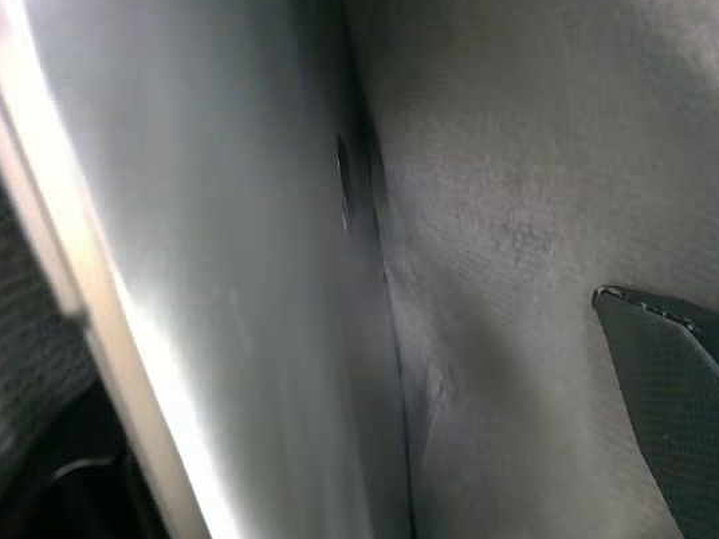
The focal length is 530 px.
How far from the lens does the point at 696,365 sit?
0.068 m

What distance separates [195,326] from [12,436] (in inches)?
1.13

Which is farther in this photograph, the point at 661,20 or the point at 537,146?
the point at 537,146

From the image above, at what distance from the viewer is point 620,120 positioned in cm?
8.2

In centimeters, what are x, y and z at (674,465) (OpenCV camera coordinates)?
(4.6, 2.8, 7.4)

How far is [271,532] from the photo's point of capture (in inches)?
2.87

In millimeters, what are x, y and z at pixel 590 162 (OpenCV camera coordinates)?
(41, -19, 92)

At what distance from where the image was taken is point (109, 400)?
0.073 metres

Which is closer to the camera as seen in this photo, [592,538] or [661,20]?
[661,20]

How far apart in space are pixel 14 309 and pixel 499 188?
9.4cm

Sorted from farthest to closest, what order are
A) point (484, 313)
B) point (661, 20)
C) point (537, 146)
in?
point (484, 313)
point (537, 146)
point (661, 20)

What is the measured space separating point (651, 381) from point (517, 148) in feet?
0.174

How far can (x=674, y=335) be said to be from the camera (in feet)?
0.239

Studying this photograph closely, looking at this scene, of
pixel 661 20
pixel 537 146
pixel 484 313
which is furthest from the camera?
pixel 484 313

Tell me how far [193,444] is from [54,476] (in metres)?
0.017

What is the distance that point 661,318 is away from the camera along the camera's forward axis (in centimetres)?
7.5

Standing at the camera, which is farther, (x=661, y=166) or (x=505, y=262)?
(x=505, y=262)

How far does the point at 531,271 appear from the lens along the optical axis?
0.389ft

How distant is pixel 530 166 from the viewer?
10.7 cm

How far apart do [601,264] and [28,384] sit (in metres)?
0.095

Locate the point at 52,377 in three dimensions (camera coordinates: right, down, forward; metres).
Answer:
(-0.042, 0.015, 0.074)

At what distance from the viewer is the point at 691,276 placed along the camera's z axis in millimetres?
82

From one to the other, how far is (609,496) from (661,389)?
0.048 metres
